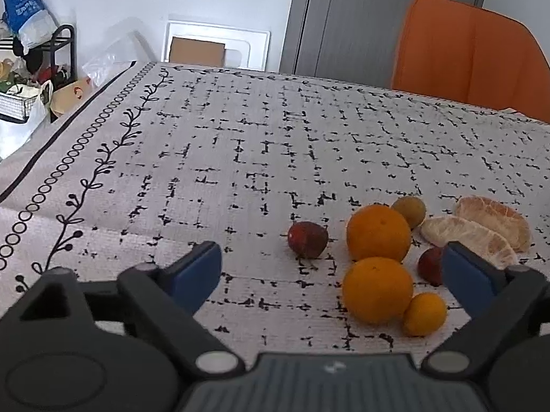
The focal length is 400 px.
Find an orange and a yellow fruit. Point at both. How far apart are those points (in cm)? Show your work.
Orange: at (377, 230), depth ≈ 23.5 cm
Yellow fruit: at (377, 288), depth ≈ 19.7 cm
Difference in the image plane ≈ 2.4 cm
Depth difference = 23.5 − 19.7 = 3.8 cm
Straight-line distance = √(difference in the image plane² + depth difference²) = √(2.4² + 3.8²) = 4.5 cm
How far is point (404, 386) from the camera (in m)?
0.05
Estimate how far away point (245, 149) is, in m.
0.34
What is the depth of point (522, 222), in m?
0.30
